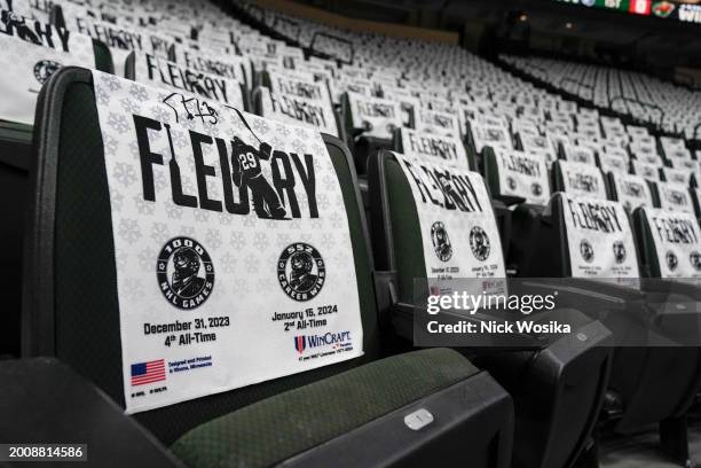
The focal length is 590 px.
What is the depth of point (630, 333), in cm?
132.0
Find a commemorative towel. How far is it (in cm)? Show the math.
Pixel: (222, 247)
Endpoints: (167, 91), (266, 380)
Size in the image = √((266 − 167)² + (380 − 91)²) = 305 px
Physical size ≈ 46.0 cm
Depth = focal length × physical size ÷ size in the image = 590 × 46.0 ÷ 305 = 89.0 cm
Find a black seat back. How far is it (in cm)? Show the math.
Pixel: (88, 260)
Endpoints: (33, 188), (298, 384)
Size in the image = √((298 − 33)² + (384 − 188)²) = 330 px
Physical size ≈ 42.0 cm
Depth = focal length × physical size ÷ size in the image = 590 × 42.0 ÷ 330 = 75.1 cm
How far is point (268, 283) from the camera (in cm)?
93.2
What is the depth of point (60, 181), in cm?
74.5
